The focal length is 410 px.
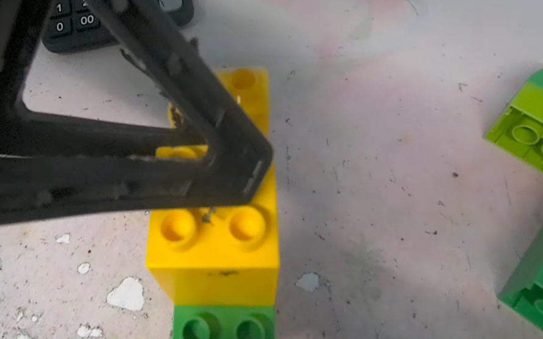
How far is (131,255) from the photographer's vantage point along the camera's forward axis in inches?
9.20

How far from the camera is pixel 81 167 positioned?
78mm

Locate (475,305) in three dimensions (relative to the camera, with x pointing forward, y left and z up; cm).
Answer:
(23.5, -10.1, -6.5)

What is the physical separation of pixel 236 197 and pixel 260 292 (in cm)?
2.8

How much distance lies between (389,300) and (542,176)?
0.388ft

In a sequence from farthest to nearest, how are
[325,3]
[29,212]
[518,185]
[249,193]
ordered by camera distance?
[325,3] > [518,185] > [249,193] > [29,212]

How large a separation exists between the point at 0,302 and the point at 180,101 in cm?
21.1

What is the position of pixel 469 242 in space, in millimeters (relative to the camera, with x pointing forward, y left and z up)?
(250, -104, -38)

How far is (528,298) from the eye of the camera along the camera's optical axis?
0.745ft

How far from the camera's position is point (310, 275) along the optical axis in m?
0.236

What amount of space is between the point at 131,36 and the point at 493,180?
249mm

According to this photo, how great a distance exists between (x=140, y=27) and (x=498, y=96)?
27.9 cm

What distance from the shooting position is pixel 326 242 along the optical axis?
0.245 metres

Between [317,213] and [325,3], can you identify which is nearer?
[317,213]

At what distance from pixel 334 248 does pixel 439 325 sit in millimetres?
61

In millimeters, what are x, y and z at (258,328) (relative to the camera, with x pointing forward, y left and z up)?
(118, 5, -42)

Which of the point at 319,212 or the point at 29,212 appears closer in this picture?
the point at 29,212

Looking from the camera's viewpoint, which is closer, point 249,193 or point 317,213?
point 249,193

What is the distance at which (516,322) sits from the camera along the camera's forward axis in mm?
232

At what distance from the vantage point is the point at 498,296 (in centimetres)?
23.8

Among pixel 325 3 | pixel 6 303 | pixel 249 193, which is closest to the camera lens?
pixel 249 193

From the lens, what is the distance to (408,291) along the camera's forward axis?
236 mm

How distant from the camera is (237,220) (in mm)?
99
